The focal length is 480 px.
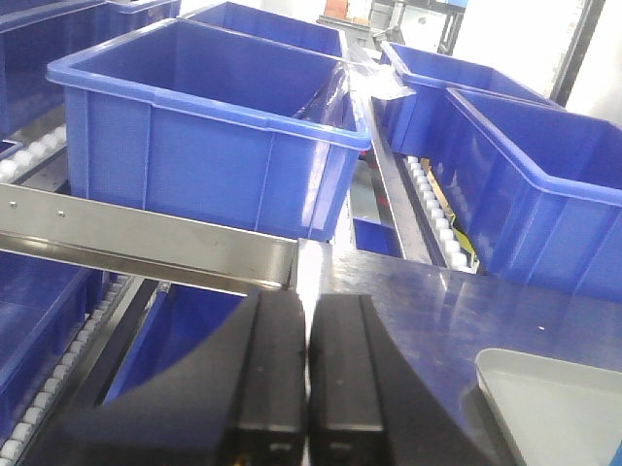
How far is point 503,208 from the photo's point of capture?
24.55 inches

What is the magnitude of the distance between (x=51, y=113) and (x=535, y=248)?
0.76 metres

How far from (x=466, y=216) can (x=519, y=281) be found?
6.13 inches

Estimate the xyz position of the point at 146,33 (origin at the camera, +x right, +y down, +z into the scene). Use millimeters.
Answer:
(-242, -281, 768)

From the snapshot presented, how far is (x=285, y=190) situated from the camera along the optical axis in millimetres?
563

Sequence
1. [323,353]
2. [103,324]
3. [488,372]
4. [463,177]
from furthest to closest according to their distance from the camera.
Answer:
[103,324], [463,177], [488,372], [323,353]

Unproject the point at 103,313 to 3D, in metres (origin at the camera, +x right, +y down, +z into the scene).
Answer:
(-0.491, 0.254, 1.214)

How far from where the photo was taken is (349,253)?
0.56 metres

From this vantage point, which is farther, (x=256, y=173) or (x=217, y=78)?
(x=217, y=78)

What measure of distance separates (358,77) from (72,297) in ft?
2.50

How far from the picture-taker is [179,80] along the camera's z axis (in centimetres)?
93.8

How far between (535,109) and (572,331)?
56.9 cm

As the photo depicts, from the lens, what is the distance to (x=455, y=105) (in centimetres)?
86.2

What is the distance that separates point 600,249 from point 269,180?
402 mm

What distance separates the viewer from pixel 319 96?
0.90 metres

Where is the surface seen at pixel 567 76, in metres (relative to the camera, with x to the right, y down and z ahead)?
(0.700, -0.356, 1.282)

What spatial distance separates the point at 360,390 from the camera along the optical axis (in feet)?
0.27

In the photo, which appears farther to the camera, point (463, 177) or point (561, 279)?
point (463, 177)

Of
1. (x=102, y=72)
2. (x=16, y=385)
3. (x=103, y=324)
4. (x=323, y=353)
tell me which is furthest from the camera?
(x=103, y=324)

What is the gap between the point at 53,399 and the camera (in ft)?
3.25

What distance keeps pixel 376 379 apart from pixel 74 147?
0.55 meters

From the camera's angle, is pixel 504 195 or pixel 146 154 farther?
pixel 504 195

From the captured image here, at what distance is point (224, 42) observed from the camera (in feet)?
3.00
